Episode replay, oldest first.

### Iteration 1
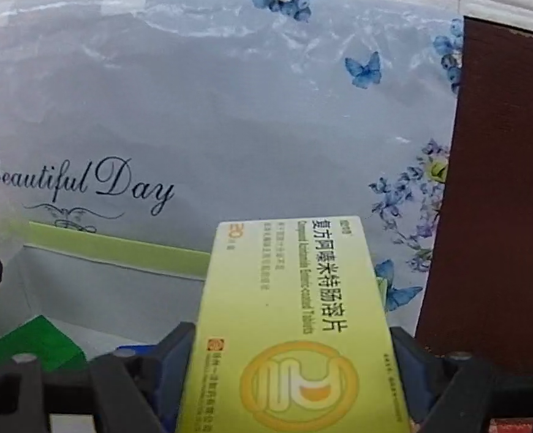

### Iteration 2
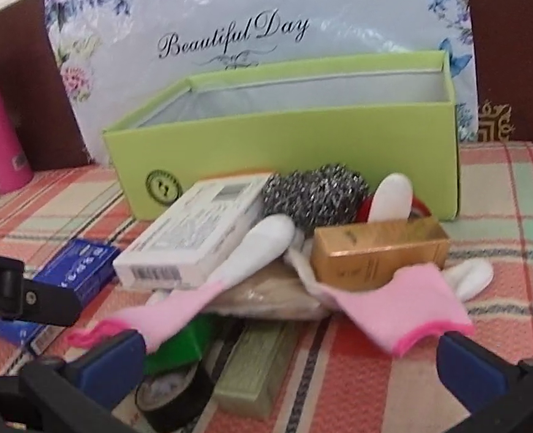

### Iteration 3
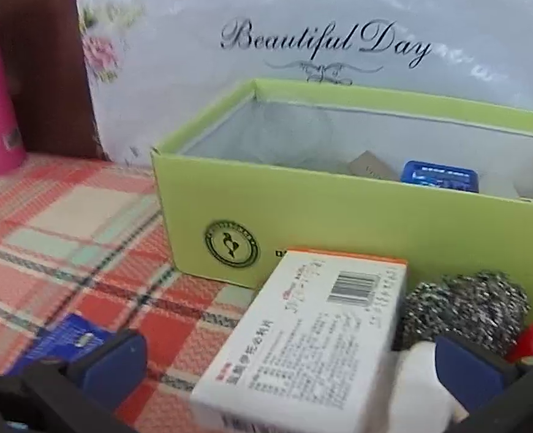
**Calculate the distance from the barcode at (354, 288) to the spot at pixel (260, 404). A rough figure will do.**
around 8 centimeters

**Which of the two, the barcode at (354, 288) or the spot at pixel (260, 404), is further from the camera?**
the barcode at (354, 288)

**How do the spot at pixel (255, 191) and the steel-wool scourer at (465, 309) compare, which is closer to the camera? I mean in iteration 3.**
the steel-wool scourer at (465, 309)

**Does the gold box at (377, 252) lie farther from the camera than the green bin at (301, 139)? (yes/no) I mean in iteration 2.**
no

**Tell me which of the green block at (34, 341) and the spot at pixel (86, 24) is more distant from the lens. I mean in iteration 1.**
the green block at (34, 341)

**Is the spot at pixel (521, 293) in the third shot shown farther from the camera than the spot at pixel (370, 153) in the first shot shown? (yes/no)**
no

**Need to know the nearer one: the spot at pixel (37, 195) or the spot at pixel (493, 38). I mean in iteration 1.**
the spot at pixel (493, 38)

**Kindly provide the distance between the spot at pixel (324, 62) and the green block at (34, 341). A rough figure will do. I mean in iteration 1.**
around 26 centimeters

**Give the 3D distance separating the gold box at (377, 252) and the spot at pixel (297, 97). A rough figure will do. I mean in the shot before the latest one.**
around 25 centimeters

